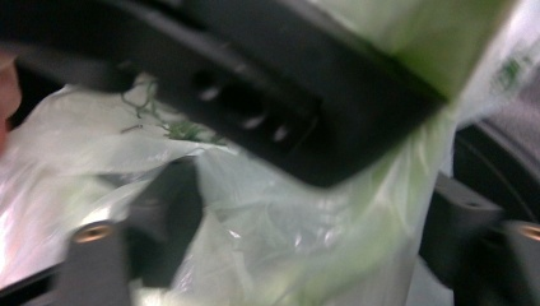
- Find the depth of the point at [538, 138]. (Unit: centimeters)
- About 113.0 centimeters.
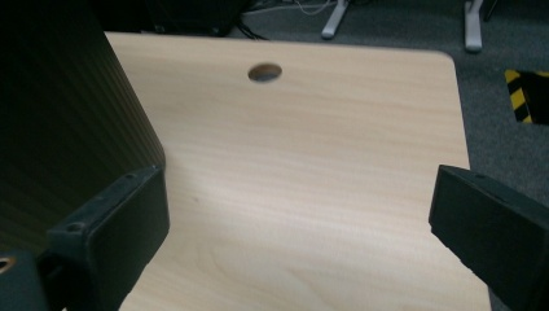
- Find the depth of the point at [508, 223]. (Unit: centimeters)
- About 6.5 centimeters.
